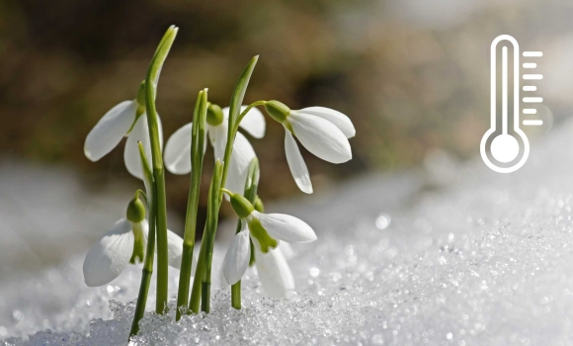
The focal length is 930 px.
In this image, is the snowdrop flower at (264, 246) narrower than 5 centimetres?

yes

